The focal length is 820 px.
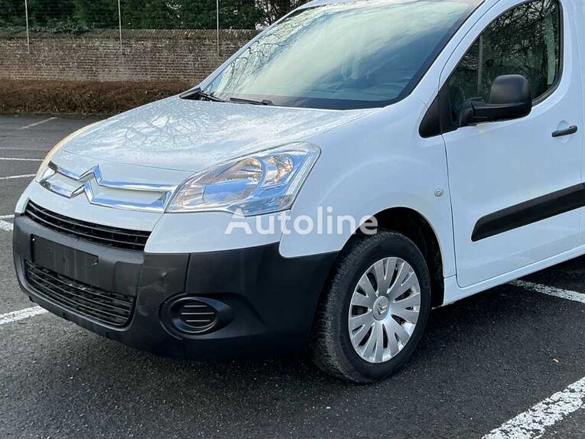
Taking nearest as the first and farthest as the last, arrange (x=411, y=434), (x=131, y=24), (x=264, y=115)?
(x=411, y=434) → (x=264, y=115) → (x=131, y=24)

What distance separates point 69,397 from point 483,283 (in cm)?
206

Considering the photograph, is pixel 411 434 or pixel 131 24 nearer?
pixel 411 434

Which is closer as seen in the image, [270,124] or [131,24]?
[270,124]

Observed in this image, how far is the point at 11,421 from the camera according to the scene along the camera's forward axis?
3.58m

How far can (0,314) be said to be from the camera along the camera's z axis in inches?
193

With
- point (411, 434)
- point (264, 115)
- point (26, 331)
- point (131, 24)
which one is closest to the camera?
point (411, 434)

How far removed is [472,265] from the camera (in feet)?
13.3

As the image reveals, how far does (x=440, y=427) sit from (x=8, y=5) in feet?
82.3

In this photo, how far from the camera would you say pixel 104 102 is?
19.5m

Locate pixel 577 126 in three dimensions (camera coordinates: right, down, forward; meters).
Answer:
(1.61, -0.52, 4.50)

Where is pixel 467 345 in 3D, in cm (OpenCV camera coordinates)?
(91, 65, 425)

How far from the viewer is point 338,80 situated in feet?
13.8

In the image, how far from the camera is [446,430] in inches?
132

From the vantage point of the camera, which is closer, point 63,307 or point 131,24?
point 63,307

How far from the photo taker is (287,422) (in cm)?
348

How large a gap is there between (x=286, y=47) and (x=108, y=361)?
2028mm

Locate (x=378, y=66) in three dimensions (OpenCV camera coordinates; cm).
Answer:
(44, -79, 414)

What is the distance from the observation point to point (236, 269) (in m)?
3.27

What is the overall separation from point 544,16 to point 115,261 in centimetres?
274

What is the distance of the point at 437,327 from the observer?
4.51 meters

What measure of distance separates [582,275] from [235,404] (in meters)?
2.84

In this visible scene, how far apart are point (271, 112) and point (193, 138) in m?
0.44
